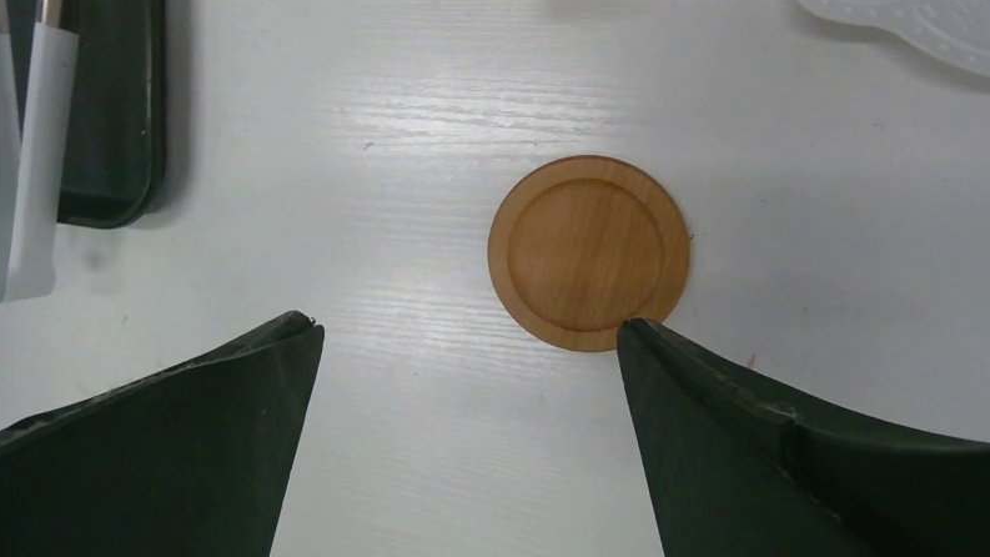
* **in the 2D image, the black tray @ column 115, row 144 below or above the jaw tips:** above
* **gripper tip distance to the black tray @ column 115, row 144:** 10.5 inches
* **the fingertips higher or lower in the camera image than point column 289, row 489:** higher
